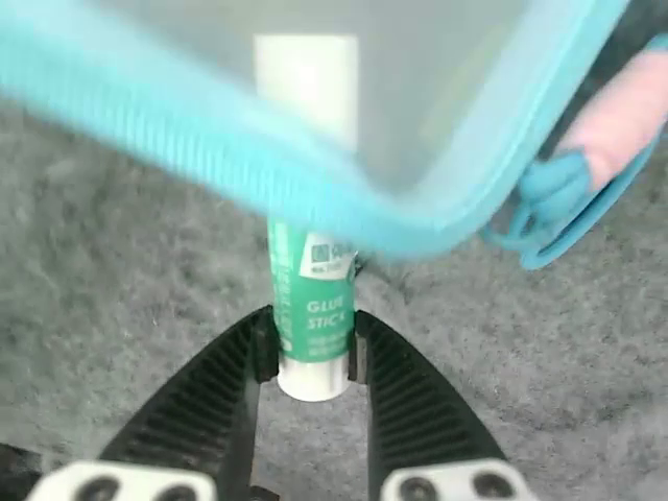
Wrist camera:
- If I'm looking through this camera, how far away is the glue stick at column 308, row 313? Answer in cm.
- Around 11.8 centimeters.
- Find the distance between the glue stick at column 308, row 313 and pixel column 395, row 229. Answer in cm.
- That's roughly 3.3 centimeters.
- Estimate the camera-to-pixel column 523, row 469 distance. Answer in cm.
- I'd estimate 23.5 centimeters.
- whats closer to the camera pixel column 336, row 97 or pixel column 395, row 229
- The closer one is pixel column 395, row 229.
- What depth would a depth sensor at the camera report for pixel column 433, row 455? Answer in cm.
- The camera is 8.4 centimeters from pixel column 433, row 455.
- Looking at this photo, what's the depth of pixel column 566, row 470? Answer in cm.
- It's roughly 23.4 centimeters from the lens.
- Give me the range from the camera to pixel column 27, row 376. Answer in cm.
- Somewhere near 21.7 centimeters.
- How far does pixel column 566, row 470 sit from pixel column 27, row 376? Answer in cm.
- Around 26.2 centimeters, point to point.
